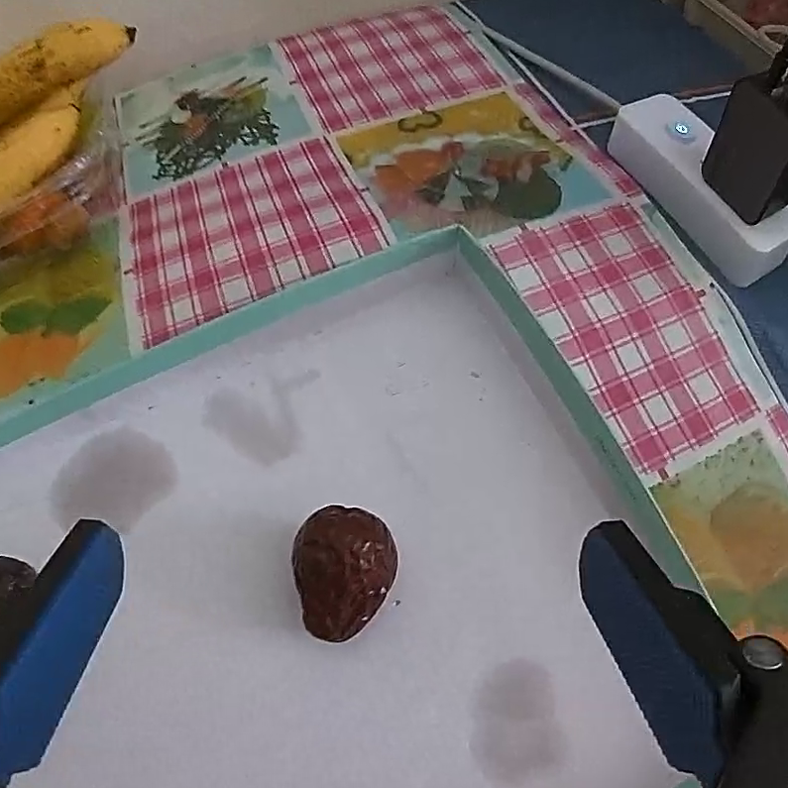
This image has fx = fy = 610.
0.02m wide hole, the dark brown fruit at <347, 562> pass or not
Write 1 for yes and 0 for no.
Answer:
0
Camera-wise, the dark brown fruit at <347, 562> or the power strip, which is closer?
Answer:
The dark brown fruit.
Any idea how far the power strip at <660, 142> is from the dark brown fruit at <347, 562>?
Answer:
0.251m.
